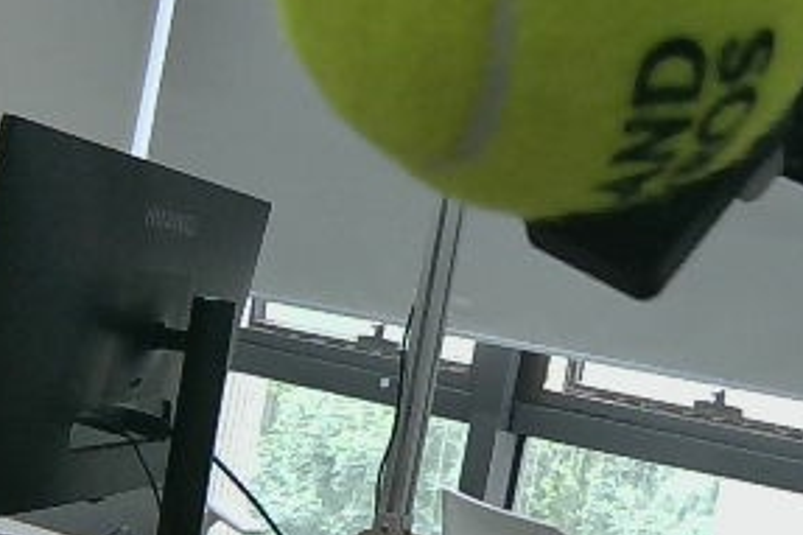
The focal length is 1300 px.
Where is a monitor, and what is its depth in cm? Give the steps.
Location: (107, 275)
Edge pixels: (55, 505), (128, 154)
Span in pixels = sqrt((128 - 55)**2 + (505 - 154)**2) = 359 px
Actual span ~ 31.2 cm
Depth = focal length * actual span / span in pixels = 1300 * 31.2 / 359 = 113.0 cm
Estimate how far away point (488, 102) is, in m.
0.134
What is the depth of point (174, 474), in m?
1.189
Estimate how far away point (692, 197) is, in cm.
18.2
